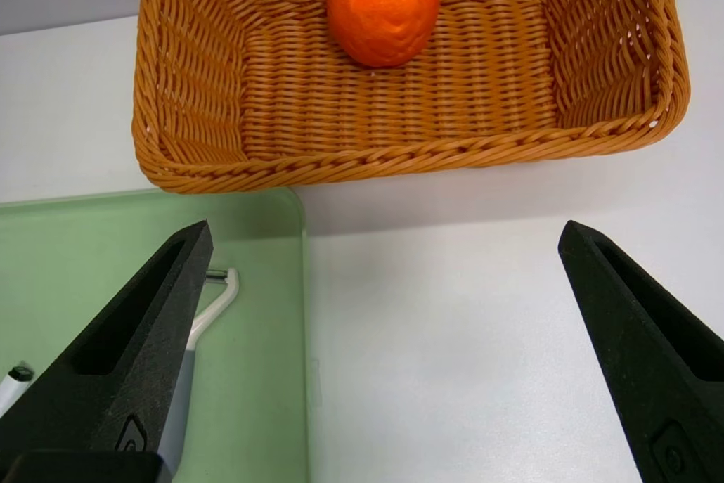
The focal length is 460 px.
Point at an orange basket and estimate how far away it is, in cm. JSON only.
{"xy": [545, 79], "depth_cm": 31.1}
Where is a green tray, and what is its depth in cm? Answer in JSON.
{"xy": [8, 271], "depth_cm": 35.0}
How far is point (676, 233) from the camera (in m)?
0.294
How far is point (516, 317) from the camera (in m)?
0.295
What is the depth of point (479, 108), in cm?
31.6
